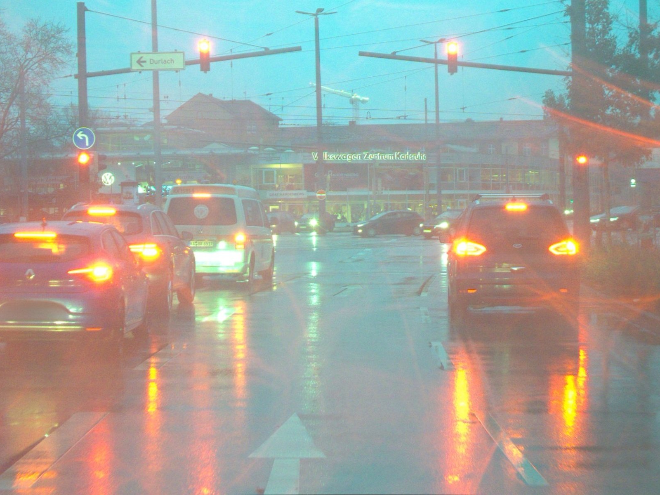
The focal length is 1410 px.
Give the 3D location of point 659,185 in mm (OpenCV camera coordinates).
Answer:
(3450, -646, 14754)

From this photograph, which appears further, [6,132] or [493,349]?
[6,132]

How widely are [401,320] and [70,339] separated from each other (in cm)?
640

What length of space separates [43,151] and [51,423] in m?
25.6

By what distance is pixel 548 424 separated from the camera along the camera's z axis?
754 inches

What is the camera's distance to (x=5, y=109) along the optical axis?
127 feet

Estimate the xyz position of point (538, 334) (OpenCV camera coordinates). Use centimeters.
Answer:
(287, 120, 1945)

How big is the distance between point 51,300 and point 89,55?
83.9 feet

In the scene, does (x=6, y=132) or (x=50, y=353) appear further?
(x=6, y=132)

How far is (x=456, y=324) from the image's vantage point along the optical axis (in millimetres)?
19322

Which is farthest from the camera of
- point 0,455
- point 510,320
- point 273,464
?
point 510,320

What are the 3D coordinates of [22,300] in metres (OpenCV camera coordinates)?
(-3.09, 0.53, 14.24)

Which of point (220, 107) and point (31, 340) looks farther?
point (220, 107)

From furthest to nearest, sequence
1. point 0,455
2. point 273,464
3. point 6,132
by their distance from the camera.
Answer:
point 6,132
point 0,455
point 273,464

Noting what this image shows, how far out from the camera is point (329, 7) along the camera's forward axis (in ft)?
128

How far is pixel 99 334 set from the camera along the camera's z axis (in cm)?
1432

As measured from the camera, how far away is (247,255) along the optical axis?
28578mm

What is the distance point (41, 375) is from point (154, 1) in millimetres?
26014

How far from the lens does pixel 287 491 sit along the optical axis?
26.4 feet

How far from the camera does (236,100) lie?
39.3 m

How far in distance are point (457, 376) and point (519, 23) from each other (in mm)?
6032

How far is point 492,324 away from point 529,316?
1.69 feet

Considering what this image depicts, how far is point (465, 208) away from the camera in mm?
19423
